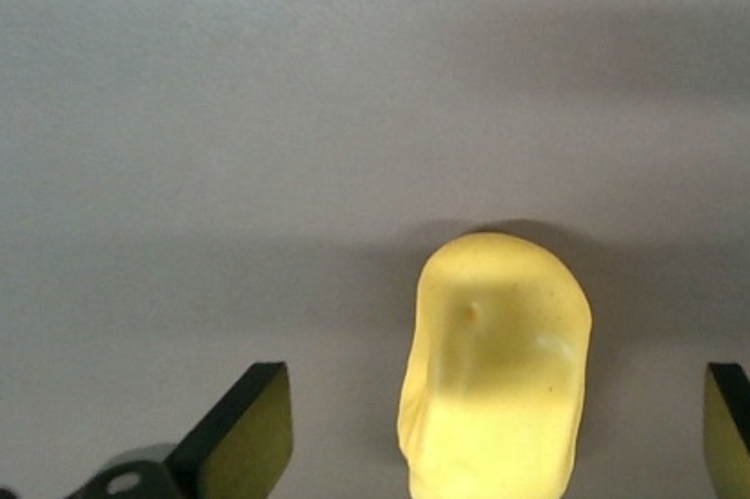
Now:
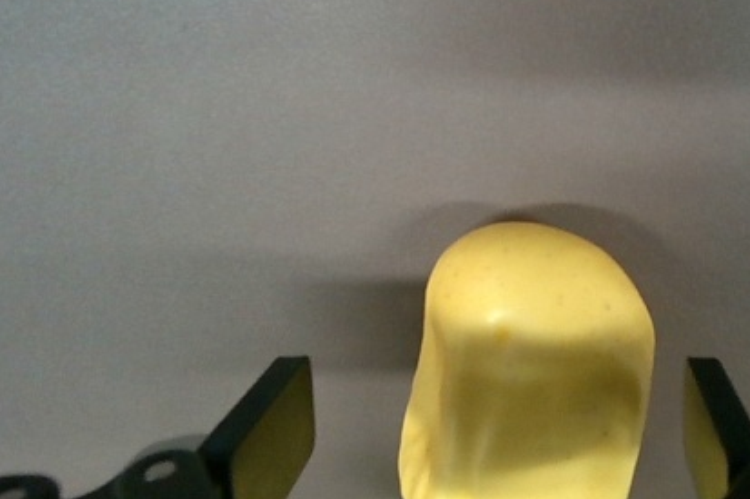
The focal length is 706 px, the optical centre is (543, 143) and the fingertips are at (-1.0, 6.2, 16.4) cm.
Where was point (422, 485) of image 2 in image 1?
[414, 435]
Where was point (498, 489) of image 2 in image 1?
[472, 433]
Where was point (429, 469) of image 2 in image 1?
[419, 423]
